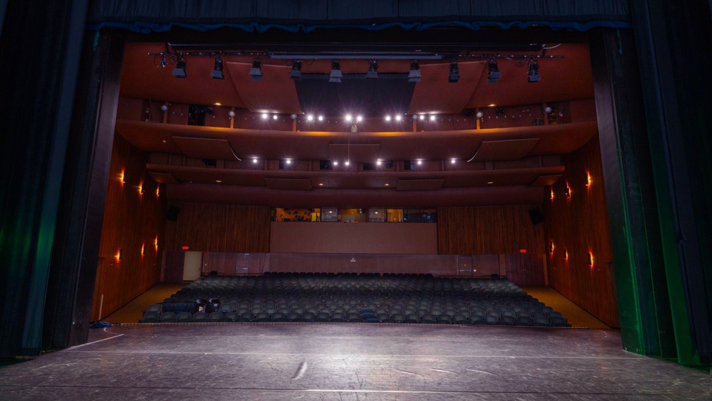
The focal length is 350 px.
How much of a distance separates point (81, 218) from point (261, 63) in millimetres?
5373

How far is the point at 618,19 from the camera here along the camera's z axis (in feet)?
14.8

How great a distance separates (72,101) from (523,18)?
5.70 meters

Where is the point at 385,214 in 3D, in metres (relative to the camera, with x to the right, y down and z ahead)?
(1.50, 0.70, 17.69)

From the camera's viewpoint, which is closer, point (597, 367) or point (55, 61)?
point (597, 367)

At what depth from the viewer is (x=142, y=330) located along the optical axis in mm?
4992

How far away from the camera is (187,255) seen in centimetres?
1661

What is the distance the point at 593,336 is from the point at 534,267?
12.3 metres

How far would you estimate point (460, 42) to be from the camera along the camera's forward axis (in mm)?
5242

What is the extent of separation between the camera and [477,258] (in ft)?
55.4

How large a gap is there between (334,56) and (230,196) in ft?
38.0

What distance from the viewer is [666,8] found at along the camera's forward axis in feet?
14.1

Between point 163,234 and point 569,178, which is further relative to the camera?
point 163,234

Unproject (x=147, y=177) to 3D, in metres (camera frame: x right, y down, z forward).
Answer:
(-7.86, -0.86, 13.26)

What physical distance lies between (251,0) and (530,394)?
5.22m

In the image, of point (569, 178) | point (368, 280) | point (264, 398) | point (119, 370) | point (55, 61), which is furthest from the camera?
point (368, 280)

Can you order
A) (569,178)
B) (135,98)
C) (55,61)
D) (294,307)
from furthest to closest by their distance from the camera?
(569,178) > (135,98) > (294,307) > (55,61)

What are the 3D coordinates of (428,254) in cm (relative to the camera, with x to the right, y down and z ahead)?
(353, 266, 1719)

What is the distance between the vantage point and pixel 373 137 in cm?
1122

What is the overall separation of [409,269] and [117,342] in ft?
46.8

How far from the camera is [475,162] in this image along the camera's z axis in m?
13.4

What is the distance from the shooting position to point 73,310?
4.12m

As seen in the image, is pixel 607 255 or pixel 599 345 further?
pixel 607 255
